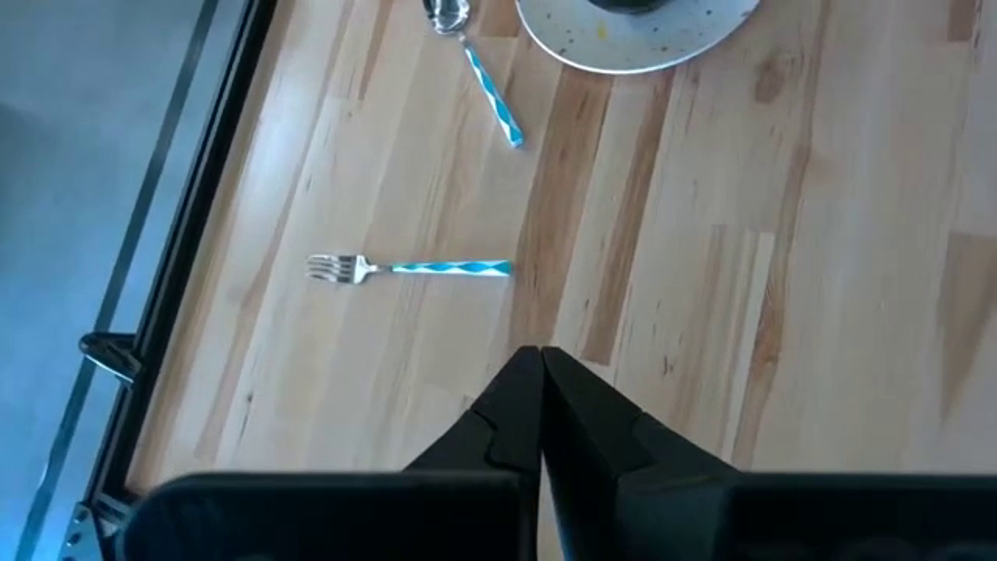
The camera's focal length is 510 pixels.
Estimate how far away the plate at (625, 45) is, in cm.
39.2
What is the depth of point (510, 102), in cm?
41.7
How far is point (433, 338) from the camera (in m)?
0.40
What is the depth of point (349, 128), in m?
0.46
